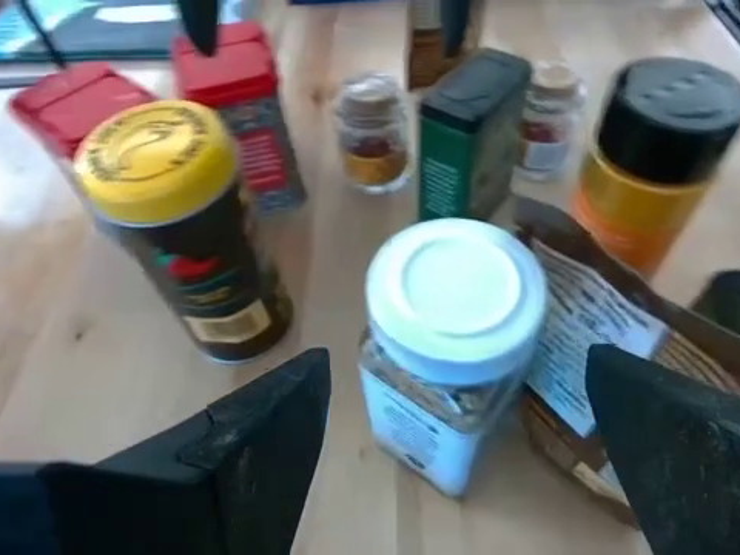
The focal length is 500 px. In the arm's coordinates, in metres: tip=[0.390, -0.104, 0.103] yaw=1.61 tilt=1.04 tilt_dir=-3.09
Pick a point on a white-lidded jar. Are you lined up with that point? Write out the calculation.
White-lidded jar: pixel (449, 347)
Spot straight below the gripper: (451, 394)
Error right in the picture ≈ 0.000 m
Error up in the picture ≈ 0.007 m
Picture right, in the arm's axes = (cos(yaw), sin(yaw)) = (cos(1.61), sin(1.61)) = (-0.039, 0.999)
Picture up, in the arm's axes = (-sin(yaw), cos(yaw)) = (-0.999, -0.039)
Move = error right × picture right + error up × picture up = 0.000 × (-0.039, 0.999) + 0.007 × (-0.999, -0.039) = (-0.007, 0.000) m
Goal = tip + move = (0.390, -0.104) + (-0.007, 0.000) = (0.383, -0.104) m
Length of the move = √((-0.007)² + 0.000²) = 0.007 m
Lined up (within 0.02 m)? 0.007 < 0.02, so yes
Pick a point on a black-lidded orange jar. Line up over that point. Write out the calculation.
Black-lidded orange jar: pixel (657, 147)
Spot straight below the gripper: (451, 394)
Error right in the picture ≈ 0.071 m
Error up in the picture ≈ 0.082 m
Picture right, in the arm's axes = (cos(yaw), sin(yaw)) = (cos(1.61), sin(1.61)) = (-0.039, 0.999)
Picture up, in the arm's axes = (-sin(yaw), cos(yaw)) = (-0.999, -0.039)
Move = error right × picture right + error up × picture up = 0.071 × (-0.039, 0.999) + 0.082 × (-0.999, -0.039) = (-0.085, 0.068) m
Goal = tip + move = (0.390, -0.104) + (-0.085, 0.068) = (0.305, -0.036) m
Length of the move = √((-0.085)² + 0.068²) = 0.109 m
Lined up before the move (within 0.02 m)? 0.109 ≥ 0.02, so no
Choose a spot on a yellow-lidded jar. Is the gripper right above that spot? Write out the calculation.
Yellow-lidded jar: pixel (182, 216)
Spot straight below the gripper: (451, 394)
Error right in the picture ≈ -0.081 m
Error up in the picture ≈ 0.060 m
Picture right, in the arm's axes = (cos(yaw), sin(yaw)) = (cos(1.61), sin(1.61)) = (-0.039, 0.999)
Picture up, in the arm's axes = (-sin(yaw), cos(yaw)) = (-0.999, -0.039)
Move = error right × picture right + error up × picture up = -0.081 × (-0.039, 0.999) + 0.060 × (-0.999, -0.039) = (-0.057, -0.083) m
Goal = tip + move = (0.390, -0.104) + (-0.057, -0.083) = (0.333, -0.187) m
Length of the move = √((-0.057)² + (-0.083)²) = 0.101 m
Lined up (within 0.02 m)? 0.101 ≥ 0.02, so no
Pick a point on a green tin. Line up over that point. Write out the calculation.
Green tin: pixel (469, 131)
Spot straight below the gripper: (451, 394)
Error right in the picture ≈ 0.016 m
Error up in the picture ≈ 0.128 m
Picture right, in the arm's axes = (cos(yaw), sin(yaw)) = (cos(1.61), sin(1.61)) = (-0.039, 0.999)
Picture up, in the arm's axes = (-sin(yaw), cos(yaw)) = (-0.999, -0.039)
Move = error right × picture right + error up × picture up = 0.016 × (-0.039, 0.999) + 0.128 × (-0.999, -0.039) = (-0.128, 0.011) m
Goal = tip + move = (0.390, -0.104) + (-0.128, 0.011) = (0.262, -0.093) m
Length of the move = √((-0.128)² + 0.011²) = 0.128 m
Lined up before the move (within 0.02 m)? 0.128 ≥ 0.02, so no
